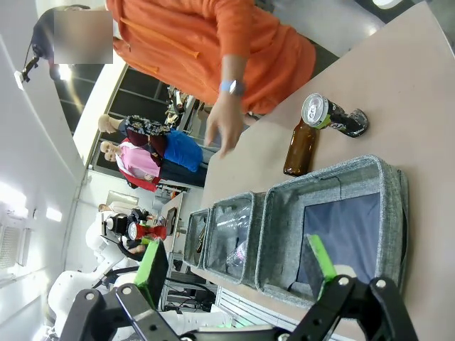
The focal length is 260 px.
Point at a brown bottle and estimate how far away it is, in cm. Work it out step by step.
Position in the image: (299, 153)
Edge pixels: (289, 145), (312, 151)
Size in pixels = √((312 − 289)² + (151 − 145)²) = 24 px
True size ≈ 5.6 cm
Distance from the camera = focal length × true size ÷ size in pixels = 260 × 5.6 ÷ 24 = 60.7 cm
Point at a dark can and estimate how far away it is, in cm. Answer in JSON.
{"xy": [321, 114], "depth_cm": 38.7}
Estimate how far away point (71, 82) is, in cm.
475.6
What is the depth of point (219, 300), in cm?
112.0
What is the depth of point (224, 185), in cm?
106.7
